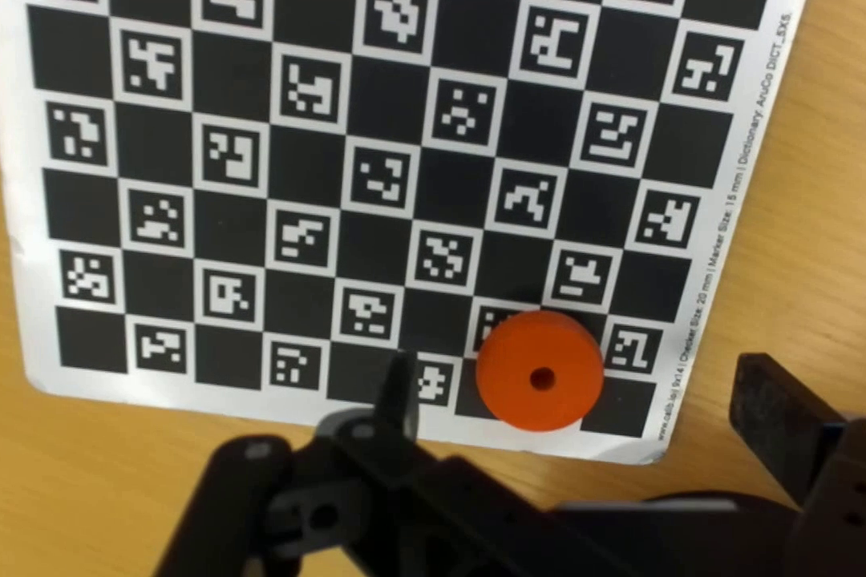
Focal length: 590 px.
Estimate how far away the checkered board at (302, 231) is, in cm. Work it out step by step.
Real size ≈ 20.0 cm
Edge pixels: (10, 231), (730, 231)
Apparent size = 730 - 10 = 720 px
Distance from the camera = focal length × real size / apparent size = 590 × 20.0 / 720 = 16.4 cm
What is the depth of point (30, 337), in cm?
17.4
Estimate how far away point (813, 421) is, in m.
0.125
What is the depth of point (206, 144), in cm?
15.6
